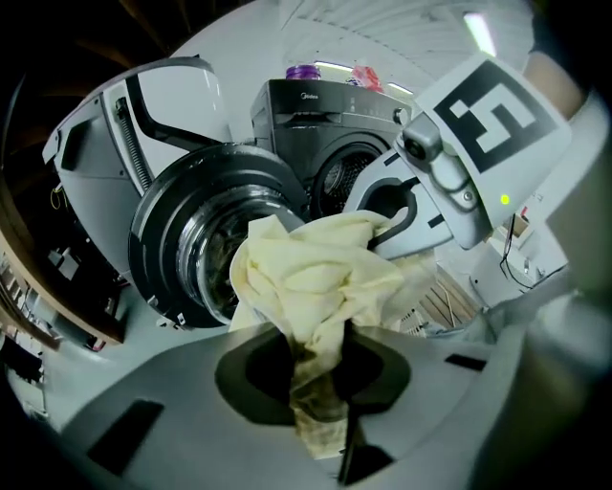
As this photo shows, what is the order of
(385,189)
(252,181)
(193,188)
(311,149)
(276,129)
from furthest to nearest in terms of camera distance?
(311,149) → (276,129) → (252,181) → (193,188) → (385,189)

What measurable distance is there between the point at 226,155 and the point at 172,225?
145mm

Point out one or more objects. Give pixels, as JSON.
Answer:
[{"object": "cloth", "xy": [316, 278]}]

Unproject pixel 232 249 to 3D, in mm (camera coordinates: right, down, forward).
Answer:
(-127, 6, 234)

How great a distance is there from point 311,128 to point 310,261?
1.355 ft

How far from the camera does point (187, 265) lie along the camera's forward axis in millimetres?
201

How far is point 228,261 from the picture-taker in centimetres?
23.0

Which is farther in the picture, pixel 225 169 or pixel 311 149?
pixel 311 149

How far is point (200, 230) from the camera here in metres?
0.199

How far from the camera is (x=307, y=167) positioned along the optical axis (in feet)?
1.358

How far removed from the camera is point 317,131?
34.4 cm

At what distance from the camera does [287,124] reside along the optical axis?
31.2 cm

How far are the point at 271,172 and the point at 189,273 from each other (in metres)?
0.250

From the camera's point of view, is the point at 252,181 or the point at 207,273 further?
the point at 252,181

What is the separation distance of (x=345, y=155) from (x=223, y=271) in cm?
48.9

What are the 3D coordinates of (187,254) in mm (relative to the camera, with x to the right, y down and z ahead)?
(-194, 14, 198)

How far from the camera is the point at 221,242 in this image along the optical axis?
0.219m

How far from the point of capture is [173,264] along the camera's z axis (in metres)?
0.198
